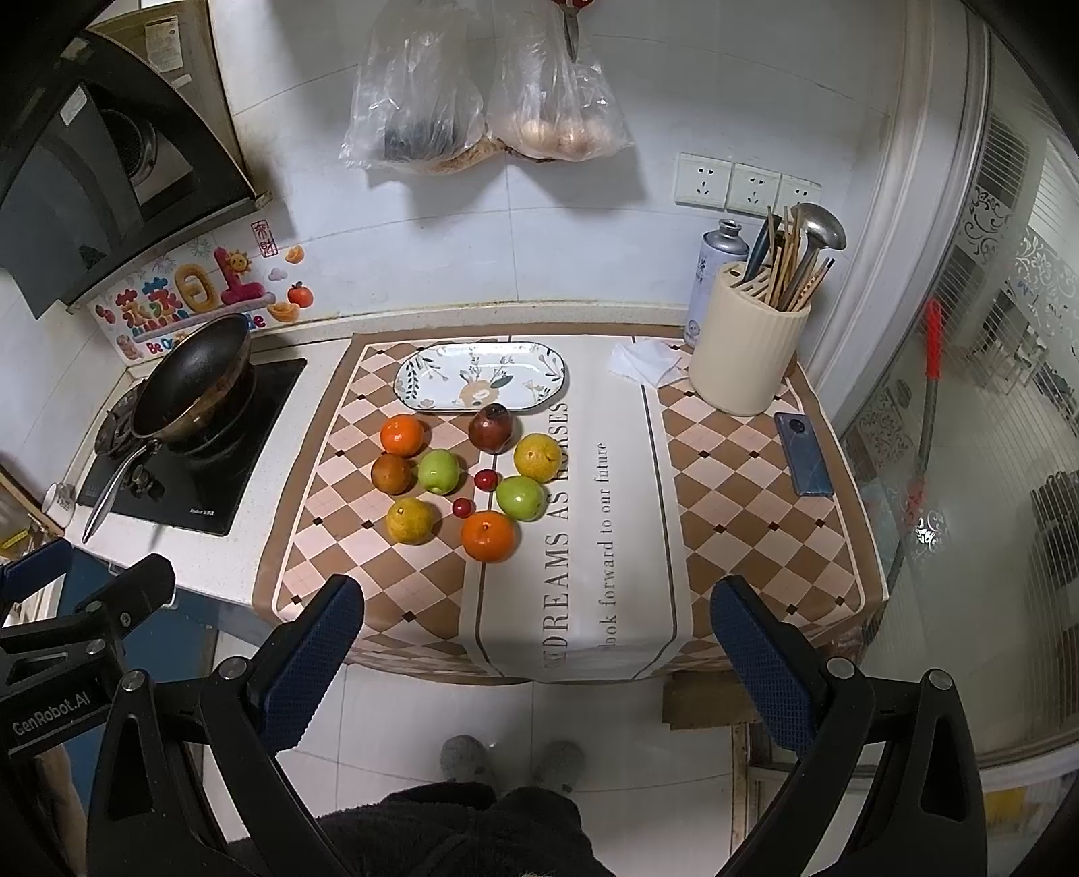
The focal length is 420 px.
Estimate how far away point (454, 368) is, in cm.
70.2
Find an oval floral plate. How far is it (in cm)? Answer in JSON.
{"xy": [444, 378], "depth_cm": 68.8}
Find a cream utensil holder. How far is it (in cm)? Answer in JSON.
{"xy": [747, 342], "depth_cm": 51.4}
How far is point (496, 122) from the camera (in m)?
0.429
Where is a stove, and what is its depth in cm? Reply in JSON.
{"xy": [193, 485], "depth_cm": 58.2}
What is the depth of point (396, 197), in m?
0.565
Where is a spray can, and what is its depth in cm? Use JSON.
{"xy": [721, 247], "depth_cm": 55.1}
